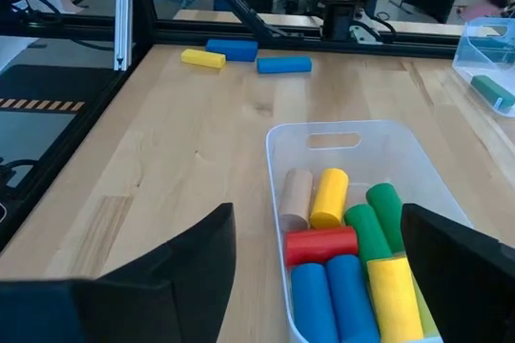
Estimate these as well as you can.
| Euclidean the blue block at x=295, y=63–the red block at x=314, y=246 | 14.1 inches |
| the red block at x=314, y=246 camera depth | 10.2 inches |
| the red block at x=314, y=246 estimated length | 2.4 inches |
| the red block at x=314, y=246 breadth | 1.1 inches |
